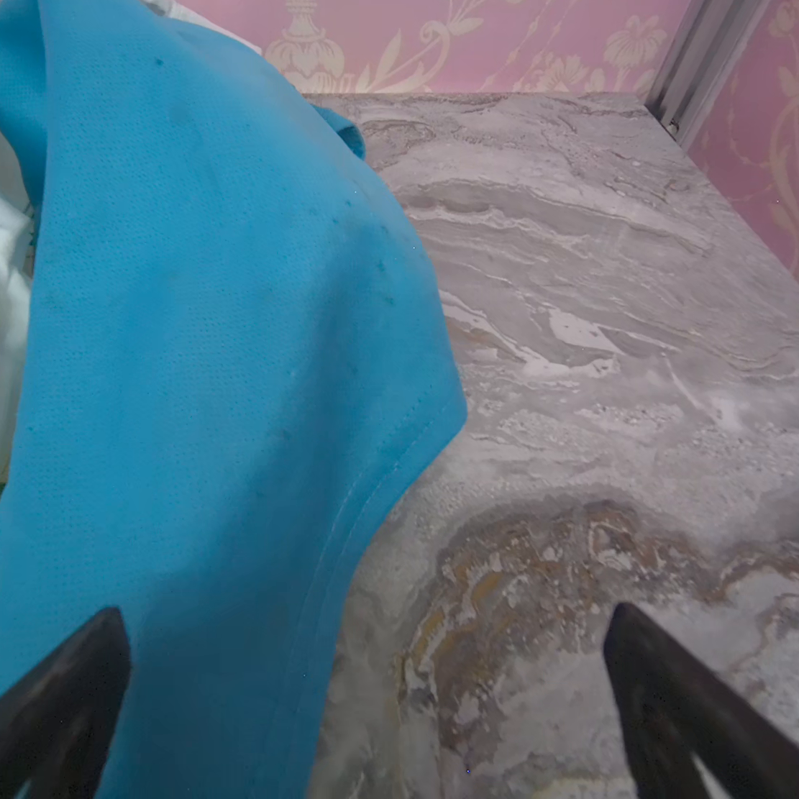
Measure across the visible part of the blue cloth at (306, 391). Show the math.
True size ≈ 12.4 cm
Edge pixels: (25, 374), (464, 402)
Apparent size = sqrt((464 - 25)^2 + (402 - 374)^2) = 440 px
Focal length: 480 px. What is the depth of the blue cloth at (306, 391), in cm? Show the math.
Depth = focal length * true size / apparent size = 480 * 12.4 / 440 = 13.5 cm
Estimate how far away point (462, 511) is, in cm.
18.5
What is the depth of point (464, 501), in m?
0.187
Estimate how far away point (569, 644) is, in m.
0.159
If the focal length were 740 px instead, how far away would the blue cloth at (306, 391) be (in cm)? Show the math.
Depth = focal length * true size / apparent size = 740 * 12.4 / 440 = 20.9 cm
